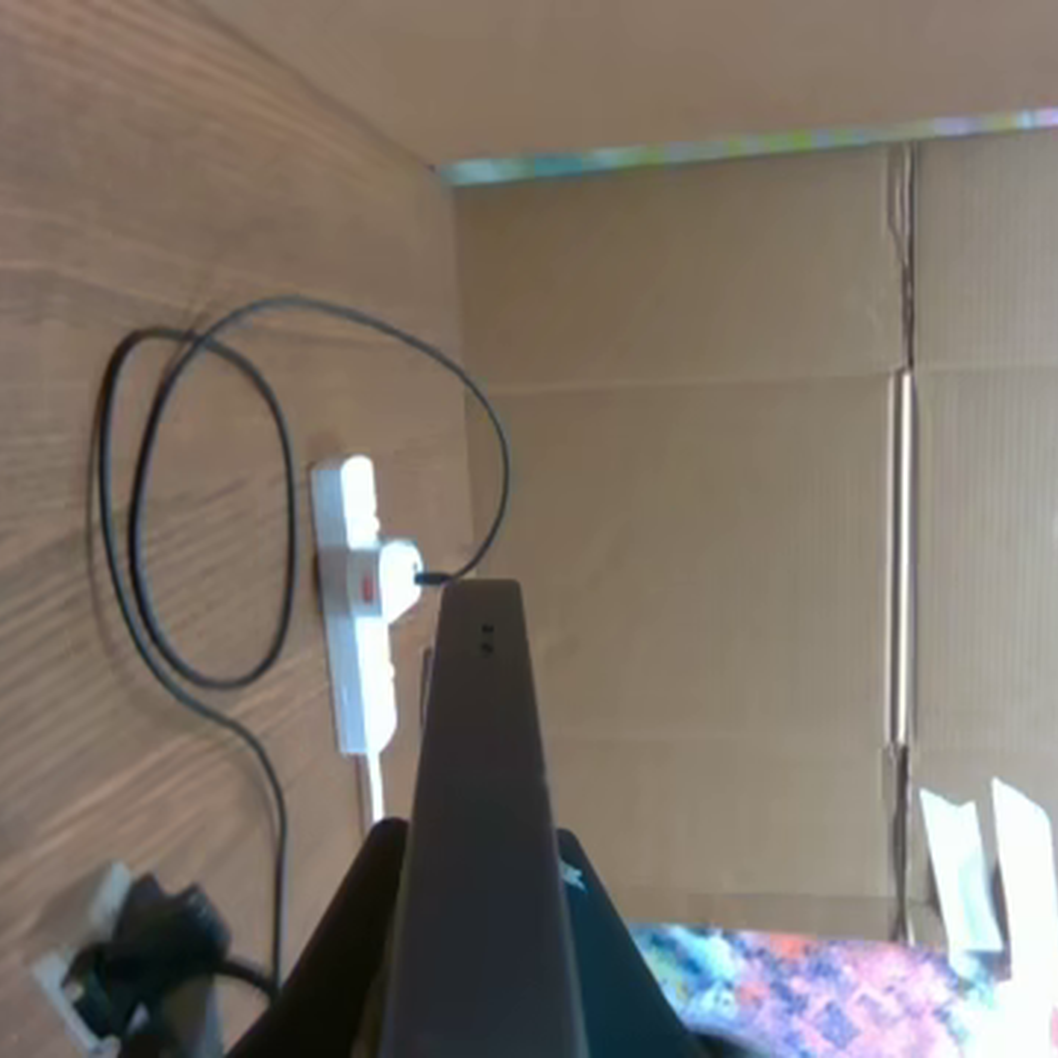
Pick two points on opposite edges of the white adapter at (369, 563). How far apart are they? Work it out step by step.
Real size ≈ 21.1 cm
Opposite edges: (359, 455), (386, 745)
Size in pixels = √((386 − 359)² + (745 − 455)²) = 291 px
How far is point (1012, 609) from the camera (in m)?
0.920
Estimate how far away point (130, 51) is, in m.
0.451
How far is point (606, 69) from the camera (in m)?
0.668
